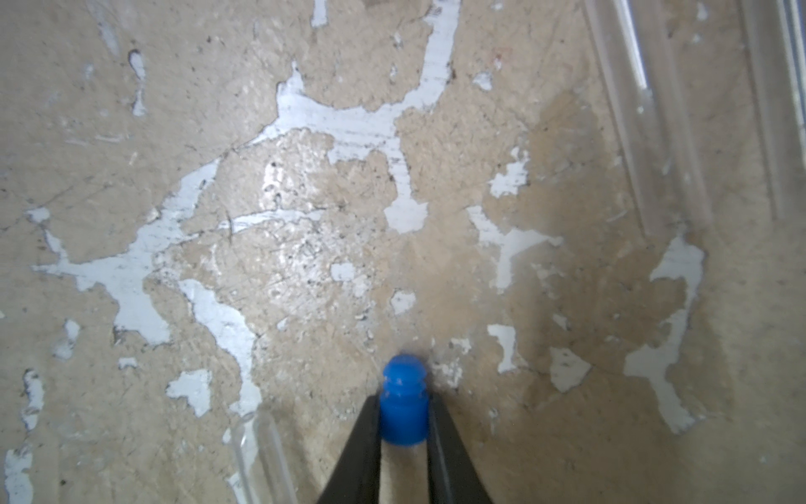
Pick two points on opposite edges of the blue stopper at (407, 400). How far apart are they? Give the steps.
Actual size ~ 1.5 cm
Edges: (380, 400), (428, 400)
Apparent size = 428 - 380 = 48 px
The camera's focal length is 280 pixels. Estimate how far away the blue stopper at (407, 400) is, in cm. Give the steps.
Depth = focal length * actual size / apparent size = 280 * 1.5 / 48 = 8.8 cm
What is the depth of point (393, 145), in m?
0.090
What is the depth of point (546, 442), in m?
0.099
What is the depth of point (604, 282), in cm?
9.4
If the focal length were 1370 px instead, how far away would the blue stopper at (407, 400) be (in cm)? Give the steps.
Depth = focal length * actual size / apparent size = 1370 * 1.5 / 48 = 42.8 cm
